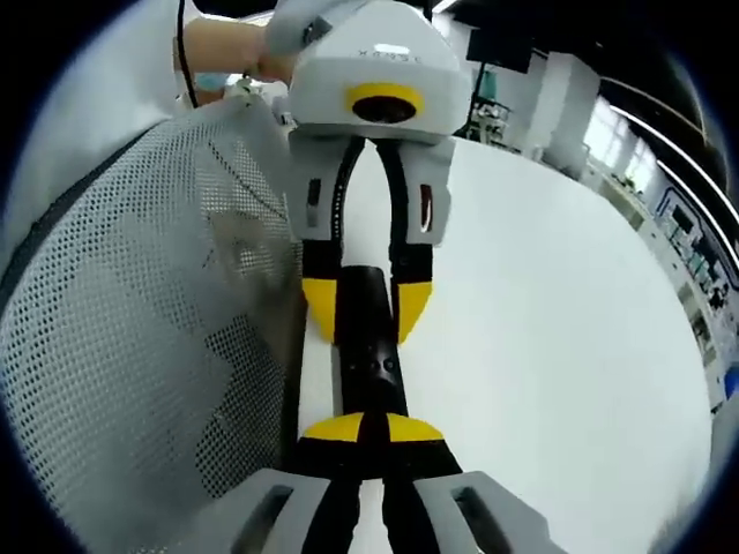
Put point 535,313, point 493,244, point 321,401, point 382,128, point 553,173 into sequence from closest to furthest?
point 382,128, point 321,401, point 535,313, point 493,244, point 553,173

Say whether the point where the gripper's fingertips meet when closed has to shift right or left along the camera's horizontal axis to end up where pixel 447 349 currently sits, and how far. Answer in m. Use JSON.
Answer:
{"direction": "right", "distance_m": 0.045}

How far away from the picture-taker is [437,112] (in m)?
0.077

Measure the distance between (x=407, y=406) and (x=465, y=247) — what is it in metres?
0.176

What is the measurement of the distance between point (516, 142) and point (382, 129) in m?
3.111

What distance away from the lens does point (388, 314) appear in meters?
0.179

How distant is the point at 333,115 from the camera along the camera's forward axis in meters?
0.085

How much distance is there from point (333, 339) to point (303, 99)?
0.473 feet

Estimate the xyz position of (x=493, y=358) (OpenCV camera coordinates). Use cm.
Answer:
(9.5, 5.0, 16.7)

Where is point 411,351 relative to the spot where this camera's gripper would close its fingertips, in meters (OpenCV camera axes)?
(0.017, -0.015, 0.039)

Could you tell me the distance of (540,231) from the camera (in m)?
0.294

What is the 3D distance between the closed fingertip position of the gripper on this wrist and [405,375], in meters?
0.030

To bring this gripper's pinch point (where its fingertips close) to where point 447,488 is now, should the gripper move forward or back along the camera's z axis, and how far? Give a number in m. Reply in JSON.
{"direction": "back", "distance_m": 0.082}

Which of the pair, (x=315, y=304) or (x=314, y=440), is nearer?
(x=314, y=440)

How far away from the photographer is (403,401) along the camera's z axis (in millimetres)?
140

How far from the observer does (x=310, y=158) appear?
0.379ft

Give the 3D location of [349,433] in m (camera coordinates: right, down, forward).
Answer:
(-0.009, 0.056, 0.086)

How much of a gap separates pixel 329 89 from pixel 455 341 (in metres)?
0.174

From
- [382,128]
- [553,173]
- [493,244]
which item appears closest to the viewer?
[382,128]

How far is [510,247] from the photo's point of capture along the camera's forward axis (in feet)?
0.835

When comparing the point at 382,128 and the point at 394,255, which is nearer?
the point at 382,128

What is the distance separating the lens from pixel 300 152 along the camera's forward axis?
0.373 feet

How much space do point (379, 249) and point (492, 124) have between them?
2018 millimetres

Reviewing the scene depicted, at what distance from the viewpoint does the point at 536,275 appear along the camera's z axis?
9.07 inches

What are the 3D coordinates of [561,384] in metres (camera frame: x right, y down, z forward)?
(0.165, 0.079, 0.152)

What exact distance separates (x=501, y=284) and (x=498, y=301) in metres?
0.025

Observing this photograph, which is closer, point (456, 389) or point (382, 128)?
point (382, 128)
